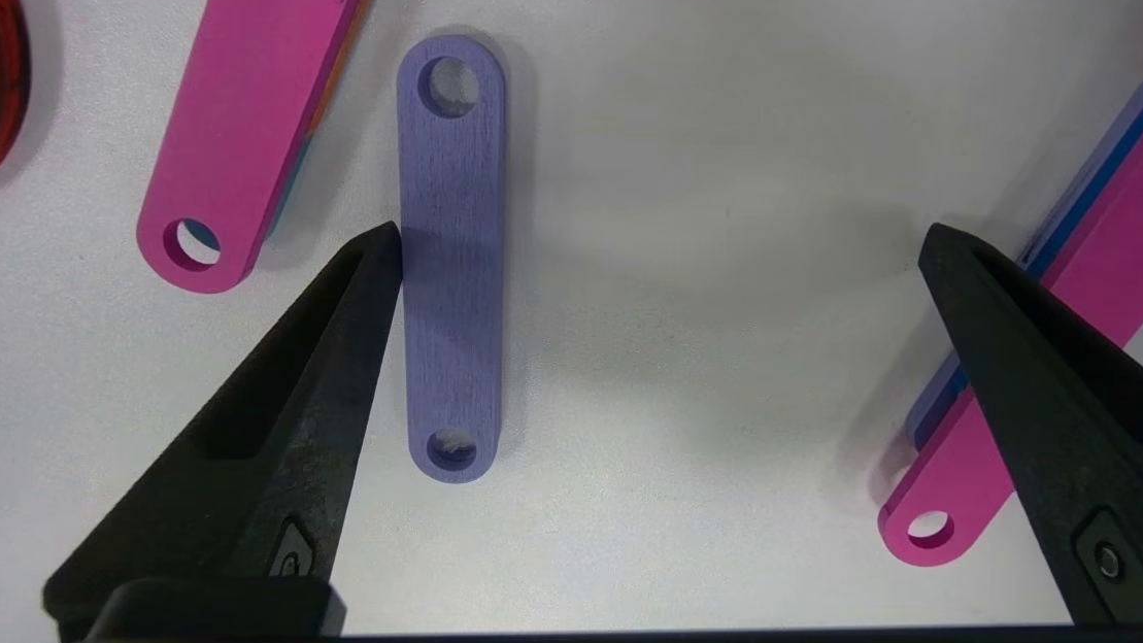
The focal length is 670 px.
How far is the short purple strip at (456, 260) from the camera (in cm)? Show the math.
Real span ≈ 8.7 cm
Edge pixels: (450, 35), (463, 482)
Span in pixels = √((463 − 450)² + (482 − 35)²) = 447 px
Distance from the camera = focal length × real span / span in pixels = 670 × 8.7 / 447 = 13.0 cm
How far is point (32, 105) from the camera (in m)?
0.12
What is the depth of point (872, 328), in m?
0.13
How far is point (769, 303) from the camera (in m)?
0.13
